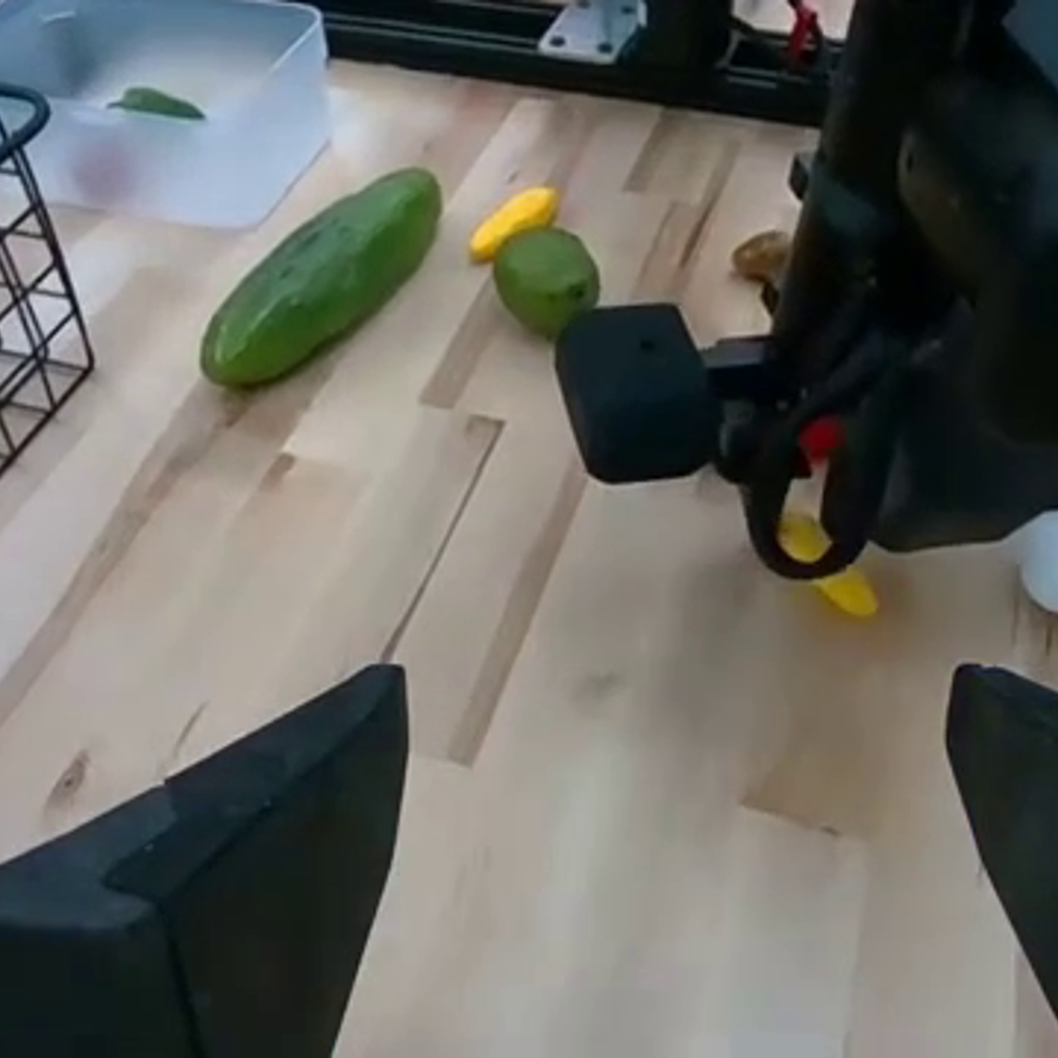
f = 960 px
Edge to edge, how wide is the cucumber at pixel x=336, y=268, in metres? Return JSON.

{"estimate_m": 0.051}

